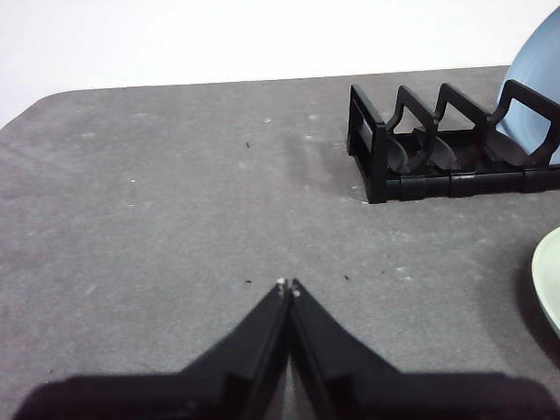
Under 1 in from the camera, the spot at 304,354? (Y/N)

N

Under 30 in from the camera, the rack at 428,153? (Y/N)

Y

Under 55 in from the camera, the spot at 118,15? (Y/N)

Y

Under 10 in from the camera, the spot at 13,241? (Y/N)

N

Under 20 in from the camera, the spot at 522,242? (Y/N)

Y

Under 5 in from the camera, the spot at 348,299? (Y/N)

N

